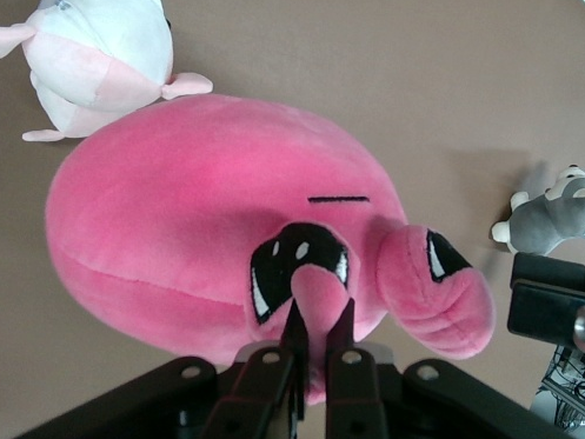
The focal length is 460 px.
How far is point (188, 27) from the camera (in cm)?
50.2
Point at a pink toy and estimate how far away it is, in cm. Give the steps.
Position in the image: (194, 211)
Endpoints: (61, 166), (492, 326)
Span in the image = √((492 − 61)² + (326 − 166)²) = 460 px
Actual span ≈ 19.2 cm
Distance = focal length × actual span ÷ span in the image = 460 × 19.2 ÷ 460 = 19.2 cm
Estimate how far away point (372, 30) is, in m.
0.63
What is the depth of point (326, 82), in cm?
61.0
